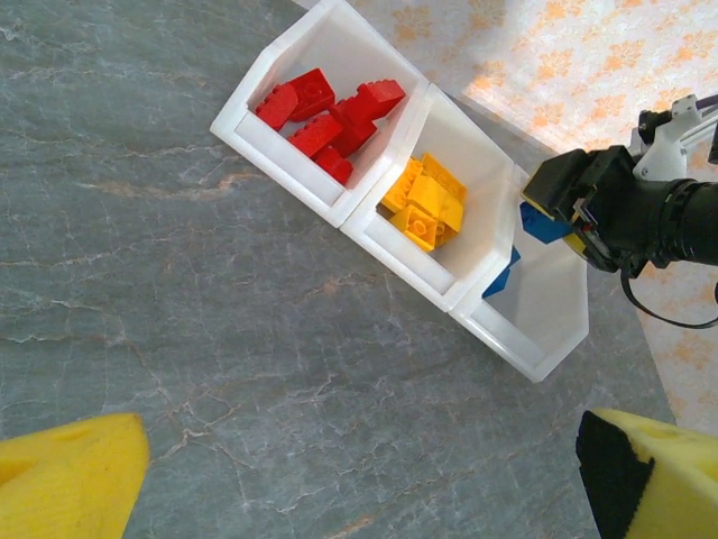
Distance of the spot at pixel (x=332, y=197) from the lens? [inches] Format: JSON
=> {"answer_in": 13}
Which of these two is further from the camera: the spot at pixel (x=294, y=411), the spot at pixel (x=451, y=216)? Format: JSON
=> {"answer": "spot at pixel (x=451, y=216)"}
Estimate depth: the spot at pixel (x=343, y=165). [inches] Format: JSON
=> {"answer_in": 15}
